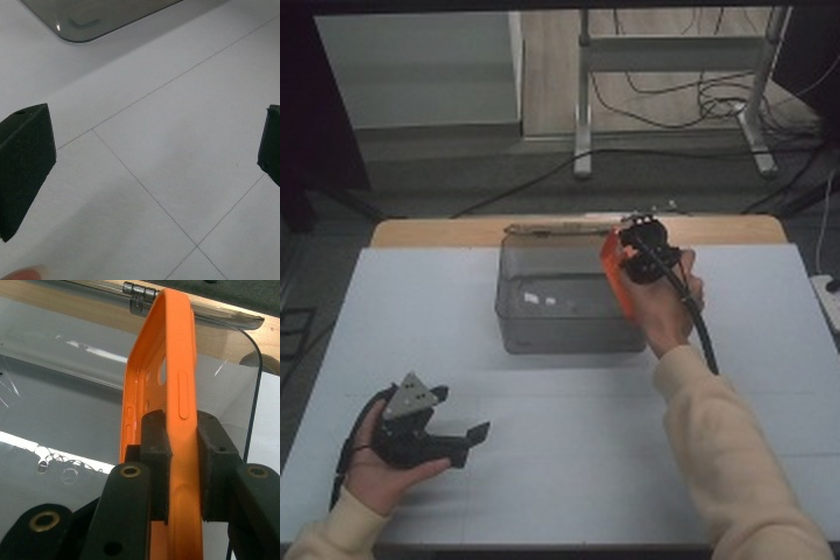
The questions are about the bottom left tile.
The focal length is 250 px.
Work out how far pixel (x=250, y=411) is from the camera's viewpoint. 10.6 centimetres
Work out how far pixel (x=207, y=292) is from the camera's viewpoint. 121.5 centimetres
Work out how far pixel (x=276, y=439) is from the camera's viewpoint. 20.6 centimetres
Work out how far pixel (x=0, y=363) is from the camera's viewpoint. 23.3 centimetres
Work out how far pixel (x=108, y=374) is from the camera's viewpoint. 22.9 centimetres
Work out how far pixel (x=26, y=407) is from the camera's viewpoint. 21.6 centimetres
